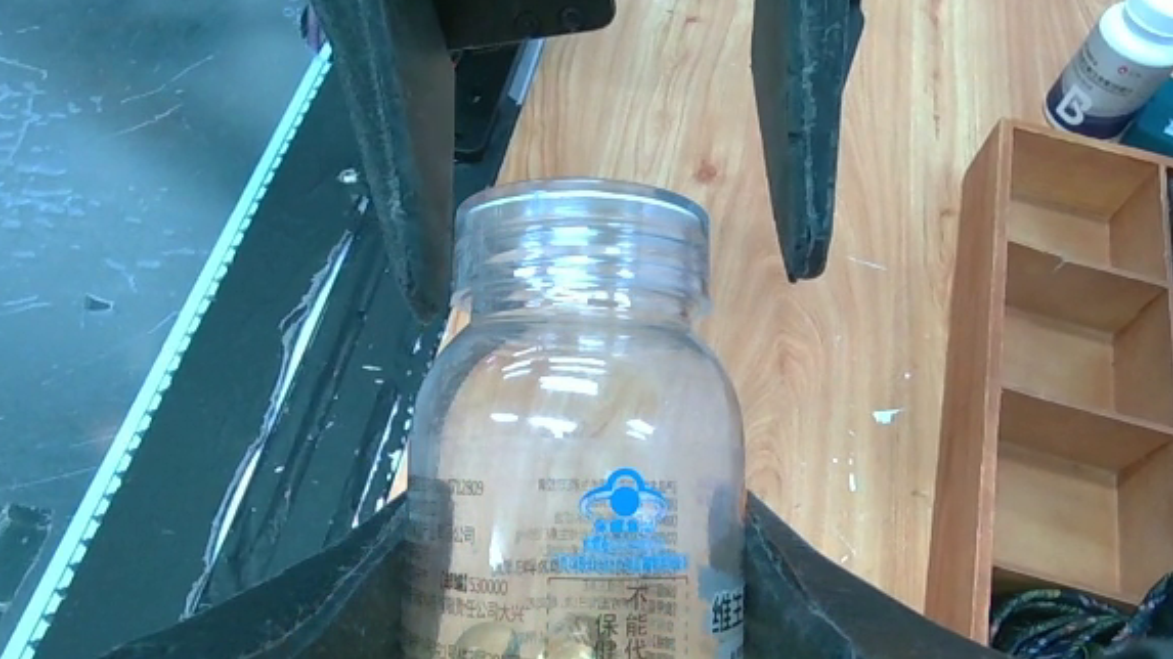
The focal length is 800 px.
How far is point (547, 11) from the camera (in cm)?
17.5
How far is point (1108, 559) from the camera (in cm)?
36.9
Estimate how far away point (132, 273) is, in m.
0.400
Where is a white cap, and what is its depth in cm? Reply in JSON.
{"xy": [1167, 5], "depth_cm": 42.1}
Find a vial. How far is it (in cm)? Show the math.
Location: (1141, 35)
Endpoints: (1096, 28), (1162, 83)
Size in the image = sqrt((1162 - 1096)**2 + (83 - 28)**2) = 86 px
Actual size ~ 4.8 cm
Distance from the camera = focal length * actual size / size in the image = 800 * 4.8 / 86 = 44.7 cm
